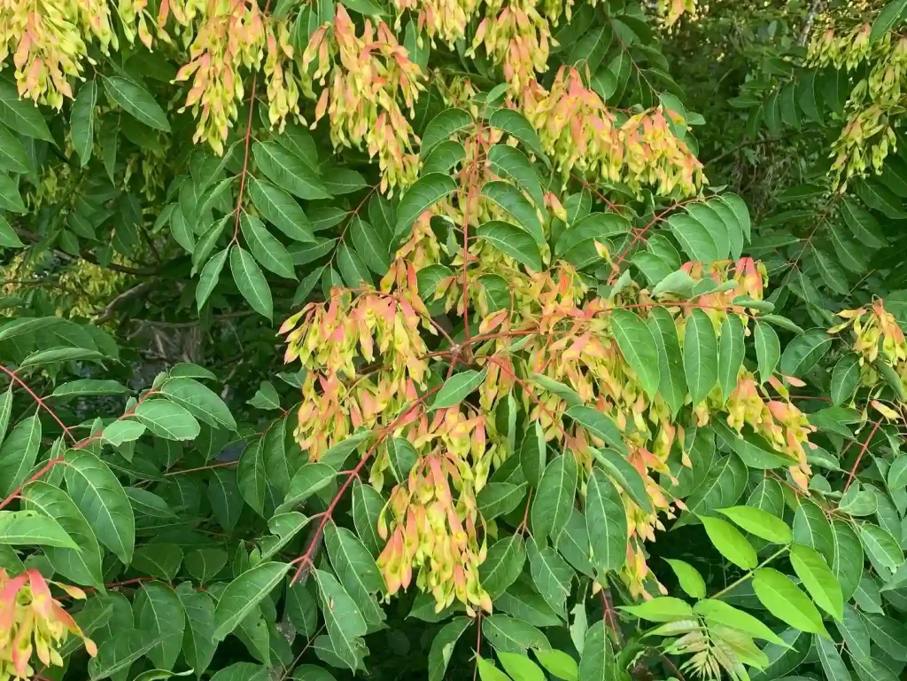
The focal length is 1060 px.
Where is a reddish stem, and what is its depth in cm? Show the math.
Location: (861, 454)
Endpoints: (844, 490), (879, 418)
Size in pixels = sqrt((879 - 844)**2 + (490 - 418)**2) = 80 px
Physical size ~ 8.1 cm
Depth = focal length * physical size / size in pixels = 1060 * 8.1 / 80 = 107.3 cm
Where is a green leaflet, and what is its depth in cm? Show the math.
Location: (101, 502)
Endpoints: (73, 450), (131, 559)
Size in pixels = sqrt((131 - 73)**2 + (559 - 450)**2) = 123 px
Physical size ~ 10.4 cm
Depth = focal length * physical size / size in pixels = 1060 * 10.4 / 123 = 89.6 cm
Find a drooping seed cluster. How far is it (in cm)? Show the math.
Location: (368, 93)
Endpoints: (337, 8), (406, 186)
Size in pixels = sqrt((406 - 337)**2 + (186 - 8)**2) = 191 px
Physical size ~ 18.2 cm
Depth = focal length * physical size / size in pixels = 1060 * 18.2 / 191 = 101.0 cm
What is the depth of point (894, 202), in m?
1.452
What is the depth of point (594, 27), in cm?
132.0
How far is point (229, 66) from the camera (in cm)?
99.0
